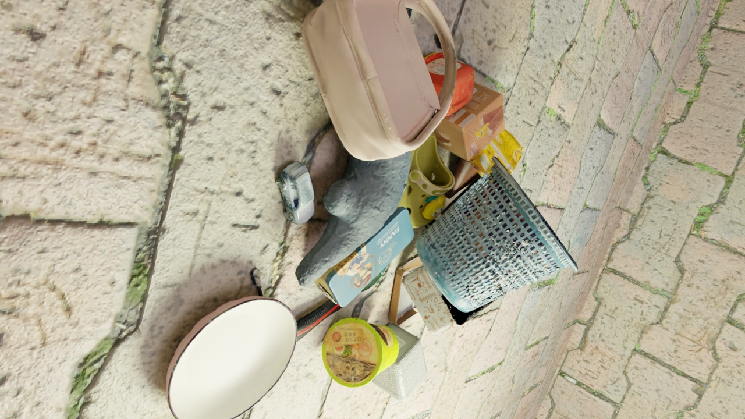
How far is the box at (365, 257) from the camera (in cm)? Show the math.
Opposite edges: (326, 296), (411, 221)
Real span ≈ 17.4 cm
Apparent span = √((411 - 326)² + (296 - 221)²) = 113 px
Focal length ≈ 530 px
Distance = focal length · real span / apparent span = 530 · 17.4 / 113 = 81.6 cm
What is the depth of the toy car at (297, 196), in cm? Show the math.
Opposite edges: (290, 163), (304, 223)
Real span ≈ 8.0 cm
Apparent span = √((304 - 290)² + (223 - 163)²) = 62 px
Distance = focal length · real span / apparent span = 530 · 8.0 / 62 = 68.4 cm
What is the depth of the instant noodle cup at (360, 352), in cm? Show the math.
Opposite edges: (321, 351), (399, 351)
Real span ≈ 13.5 cm
Apparent span = 399 - 321 = 78 px
Distance = focal length · real span / apparent span = 530 · 13.5 / 78 = 91.7 cm
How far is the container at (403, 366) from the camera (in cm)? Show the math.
Opposite edges: (411, 333), (394, 397)
Real span ≈ 13.2 cm
Apparent span = √((411 - 394)² + (397 - 333)²) = 66 px
Distance = focal length · real span / apparent span = 530 · 13.2 / 66 = 106.0 cm
